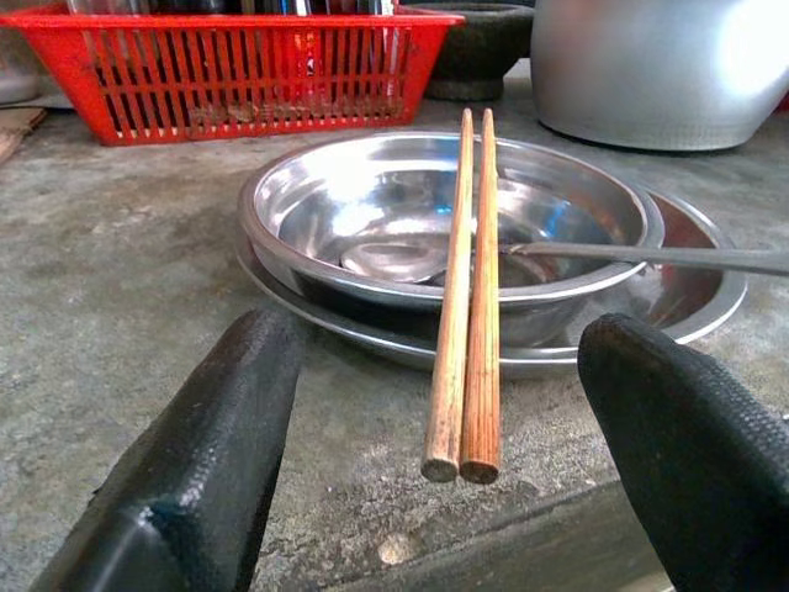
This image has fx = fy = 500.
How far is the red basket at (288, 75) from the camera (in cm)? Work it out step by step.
Actual size ≈ 26.6 cm
Endpoints: (52, 73), (428, 77)
Apparent size = √((428 - 52)² + (77 - 73)²) = 376 px
Depth = focal length × actual size / apparent size = 500 × 26.6 / 376 = 35.4 cm
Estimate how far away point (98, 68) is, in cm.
33.1
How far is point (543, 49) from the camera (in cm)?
40.7
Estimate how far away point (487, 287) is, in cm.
11.6
